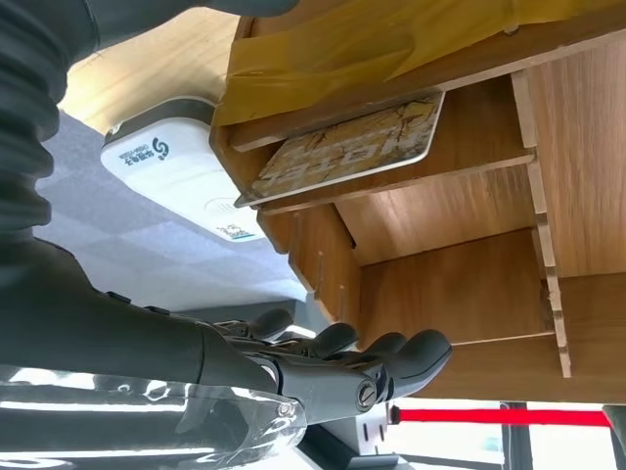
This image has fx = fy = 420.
### At which pixel can you see a patterned key card, and how far away, in centimetres? If something is missing from the image, reply missing.
(345, 146), 12.1cm

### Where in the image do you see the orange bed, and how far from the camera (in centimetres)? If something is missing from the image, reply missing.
missing

### Not the pixel distance, the real one: how far is the point at (506, 200) from the point at (477, 55), in centimetres? Leave out the unit.
9.5

